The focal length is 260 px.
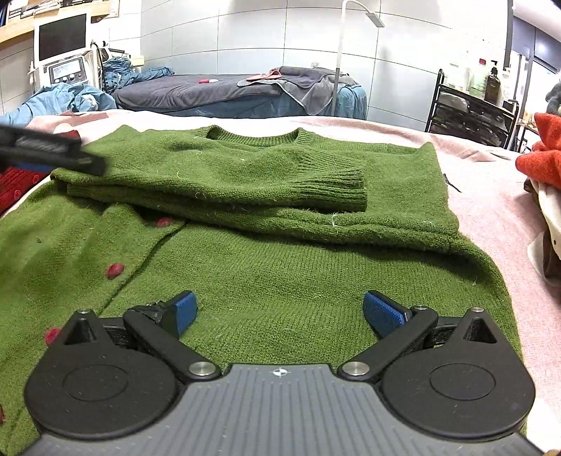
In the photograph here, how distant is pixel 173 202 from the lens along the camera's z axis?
20.1cm

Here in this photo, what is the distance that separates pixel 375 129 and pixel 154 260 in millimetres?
432

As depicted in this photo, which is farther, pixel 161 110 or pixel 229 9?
pixel 229 9

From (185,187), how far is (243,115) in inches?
33.69

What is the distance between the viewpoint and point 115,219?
19.4cm

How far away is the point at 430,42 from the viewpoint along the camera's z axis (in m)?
0.929

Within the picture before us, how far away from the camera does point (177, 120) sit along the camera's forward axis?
1.789 ft

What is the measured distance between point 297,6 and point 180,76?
99.0cm

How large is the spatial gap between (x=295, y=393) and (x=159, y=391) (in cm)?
3.0

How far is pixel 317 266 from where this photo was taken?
159 mm

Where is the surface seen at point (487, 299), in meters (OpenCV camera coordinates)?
(0.130, 0.044, 0.122)

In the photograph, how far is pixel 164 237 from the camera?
0.191 meters

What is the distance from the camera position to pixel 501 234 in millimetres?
190

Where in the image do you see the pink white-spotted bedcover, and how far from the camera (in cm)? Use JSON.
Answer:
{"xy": [498, 210], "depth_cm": 22.2}

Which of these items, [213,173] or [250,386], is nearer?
[250,386]

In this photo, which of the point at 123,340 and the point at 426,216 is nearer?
the point at 123,340

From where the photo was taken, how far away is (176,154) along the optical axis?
0.250 m

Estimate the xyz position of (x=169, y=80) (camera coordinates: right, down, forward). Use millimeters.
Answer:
(-744, -991, 1439)
